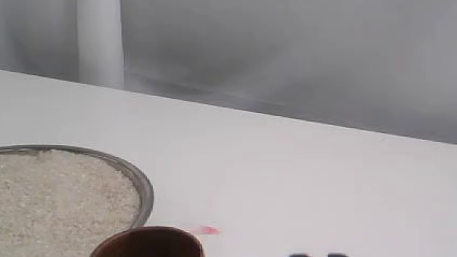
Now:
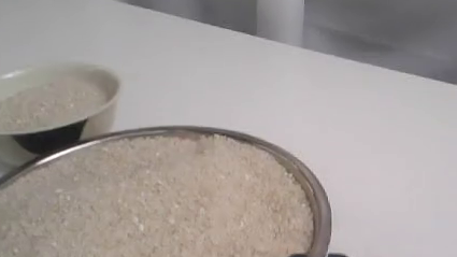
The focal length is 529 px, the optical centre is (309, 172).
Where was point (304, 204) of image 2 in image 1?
[132, 189]
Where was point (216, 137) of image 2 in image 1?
[53, 151]
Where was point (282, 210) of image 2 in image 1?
[114, 195]
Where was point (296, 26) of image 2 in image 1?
[117, 74]
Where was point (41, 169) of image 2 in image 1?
out of view
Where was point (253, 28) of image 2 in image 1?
[75, 77]
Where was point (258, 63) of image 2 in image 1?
[85, 103]
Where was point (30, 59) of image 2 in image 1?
out of view
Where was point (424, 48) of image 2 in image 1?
[229, 89]
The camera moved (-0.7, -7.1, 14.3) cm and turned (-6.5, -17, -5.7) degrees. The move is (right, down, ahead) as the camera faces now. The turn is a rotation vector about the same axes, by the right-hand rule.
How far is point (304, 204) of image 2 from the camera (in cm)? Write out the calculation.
In image 1: (132, 189)
Lens distortion: small
Without the rotation = (132, 189) rotated by (6.5, 17, 5.7) degrees = (297, 120)
Shift in y = 120 − 204 = -84 px
Pixels from centre = 120 − 172 = -52 px
Depth = (focal length × move down − pixels from centre × move ahead) ÷ shift = (529 × (-7.1) − (-52) × 14.3) ÷ (-84) = (-3755.9 − (-743.6)) ÷ (-84) = -3012.3 ÷ (-84) = 35.9 cm
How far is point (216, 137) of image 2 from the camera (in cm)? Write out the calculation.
In image 1: (53, 151)
Lens distortion: small
Without the rotation = (53, 151) rotated by (6.5, 17, 5.7) degrees = (231, 79)
Shift in y = 79 − 137 = -58 px
Pixels from centre = 79 − 172 = -93 px
Depth = (focal length × move down − pixels from centre × move ahead) ÷ shift = (529 × (-7.1) − (-93) × 14.3) ÷ (-58) = (-3755.9 − (-1329.9)) ÷ (-58) = -2426 ÷ (-58) = 41.8 cm
